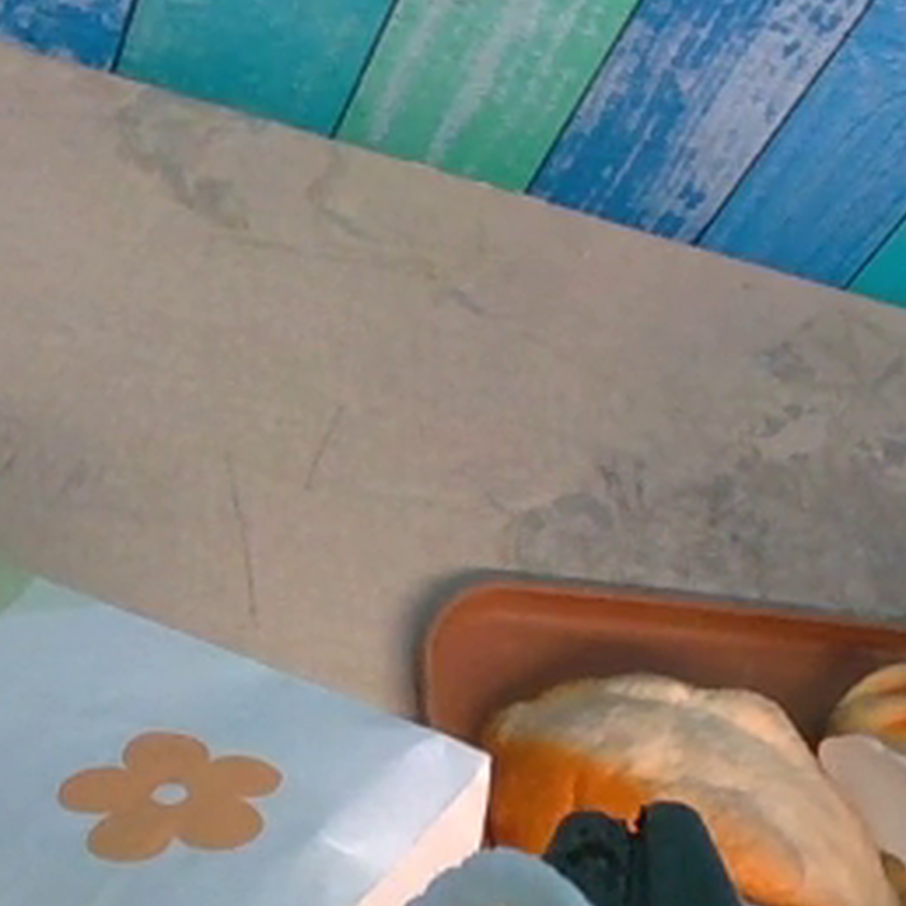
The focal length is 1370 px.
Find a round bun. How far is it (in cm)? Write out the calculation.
Position in the image: (606, 746)
Edges: (492, 726), (876, 846)
Span in the image = sqrt((876 - 492)**2 + (846 - 726)**2) = 402 px
Actual span ~ 12.2 cm
Distance = focal length * actual span / span in the image = 1370 * 12.2 / 402 = 41.6 cm
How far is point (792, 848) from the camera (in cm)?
38.9
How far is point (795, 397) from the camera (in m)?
0.626
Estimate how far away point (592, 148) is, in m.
0.633
